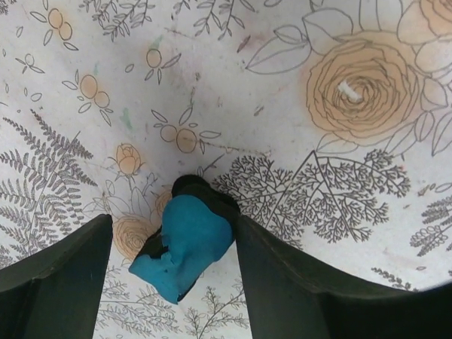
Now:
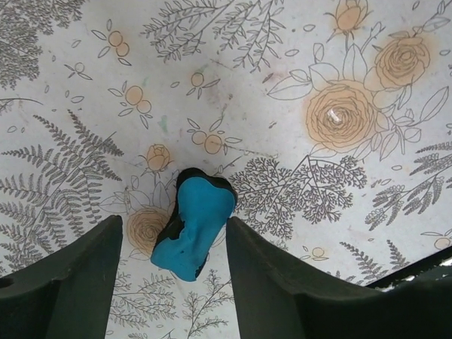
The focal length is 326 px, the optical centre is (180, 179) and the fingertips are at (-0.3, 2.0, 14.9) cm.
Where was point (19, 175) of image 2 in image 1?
[7, 180]
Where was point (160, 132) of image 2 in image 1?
[125, 129]
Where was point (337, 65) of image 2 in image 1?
[349, 9]
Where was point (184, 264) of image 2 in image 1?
[167, 285]
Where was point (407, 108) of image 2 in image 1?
out of view
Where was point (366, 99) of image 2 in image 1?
[403, 58]
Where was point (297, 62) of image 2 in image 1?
[283, 13]
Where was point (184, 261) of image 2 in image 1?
[167, 281]
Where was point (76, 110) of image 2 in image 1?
[38, 109]
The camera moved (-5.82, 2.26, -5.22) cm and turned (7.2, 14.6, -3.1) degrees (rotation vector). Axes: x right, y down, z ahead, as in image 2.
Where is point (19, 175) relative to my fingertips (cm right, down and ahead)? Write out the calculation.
In image 1: (7, 180)
Lens distortion: small
With the camera's turn undone = (7, 180) rotated by (-7.2, -14.6, 3.1) degrees = (-122, 212)
Shift in x = -122 - 19 = -141 px
Pixels from centre = -122 - 180 = -302 px
Depth = (focal length · move right - pixels from centre · move ahead) / shift = (326 · (-5.82) - (-302) · (-5.22)) / (-141) = (-1897.32 - 1576.44) / (-141) = -3473.76 / (-141) = 24.6 cm
Right of the camera = (x - centre x) · depth / focal length = (19 - 180) · 24.6 / 326 = -12.1 cm
Down from the camera = (y - centre y) · depth / focal length = (175 - 179) · 24.6 / 326 = -0.3 cm
Offset = (right, down, depth) - fingertips = (-12.1, -0.3, 24.6) - (-0.3, 2.0, 14.9) = (-11.8, -2.3, 9.7) cm
Between the fingers? no
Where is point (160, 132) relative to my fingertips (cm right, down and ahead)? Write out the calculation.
In image 1: (125, 129)
Lens distortion: small
With the camera's turn undone = (125, 129) rotated by (-7.2, -14.6, 3.1) degrees = (37, 163)
Shift in x = 37 - 160 = -123 px
Pixels from centre = 37 - 180 = -143 px
Depth = (focal length · move right - pixels from centre · move ahead) / shift = (326 · (-5.82) - (-143) · (-5.22)) / (-123) = (-1897.32 - 746.46) / (-123) = -2643.78 / (-123) = 21.5 cm
Right of the camera = (x - centre x) · depth / focal length = (160 - 180) · 21.5 / 326 = -1.3 cm
Down from the camera = (y - centre y) · depth / focal length = (132 - 179) · 21.5 / 326 = -3.1 cm
Offset = (right, down, depth) - fingertips = (-1.3, -3.1, 21.5) - (-0.3, 2.0, 14.9) = (-1.0, -5.1, 6.6) cm
Between the fingers? no
